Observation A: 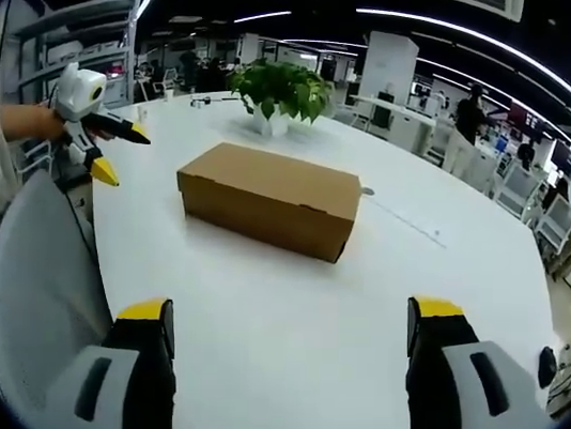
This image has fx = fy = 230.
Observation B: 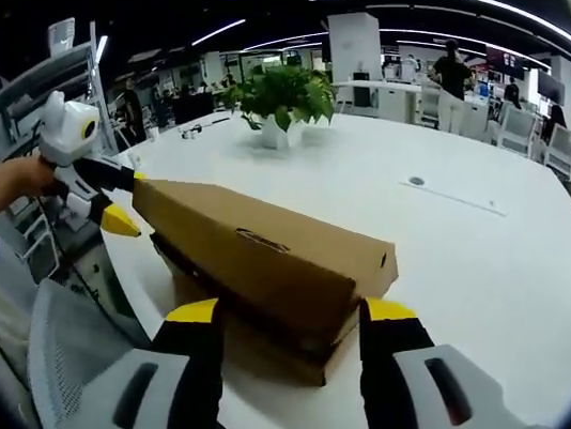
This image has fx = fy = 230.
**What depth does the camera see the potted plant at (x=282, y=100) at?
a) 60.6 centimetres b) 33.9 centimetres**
a

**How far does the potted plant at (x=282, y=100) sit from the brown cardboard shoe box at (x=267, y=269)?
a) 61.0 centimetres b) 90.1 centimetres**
a

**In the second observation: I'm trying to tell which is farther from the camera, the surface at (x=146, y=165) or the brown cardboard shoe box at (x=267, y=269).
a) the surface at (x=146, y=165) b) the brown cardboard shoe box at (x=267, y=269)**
a

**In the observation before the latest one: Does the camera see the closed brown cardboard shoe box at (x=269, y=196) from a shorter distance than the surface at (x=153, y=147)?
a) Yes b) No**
a

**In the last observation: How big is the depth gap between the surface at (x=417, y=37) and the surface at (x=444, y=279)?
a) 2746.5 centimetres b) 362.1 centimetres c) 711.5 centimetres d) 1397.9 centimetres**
b

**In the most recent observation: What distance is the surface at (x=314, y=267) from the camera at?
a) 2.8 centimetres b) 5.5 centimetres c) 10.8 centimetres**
c

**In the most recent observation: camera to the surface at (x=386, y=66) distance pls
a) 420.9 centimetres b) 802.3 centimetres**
a

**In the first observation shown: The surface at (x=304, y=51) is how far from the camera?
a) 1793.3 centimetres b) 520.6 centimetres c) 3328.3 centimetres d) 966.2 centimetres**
b

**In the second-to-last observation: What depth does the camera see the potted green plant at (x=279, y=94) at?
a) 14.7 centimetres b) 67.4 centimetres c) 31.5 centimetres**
b

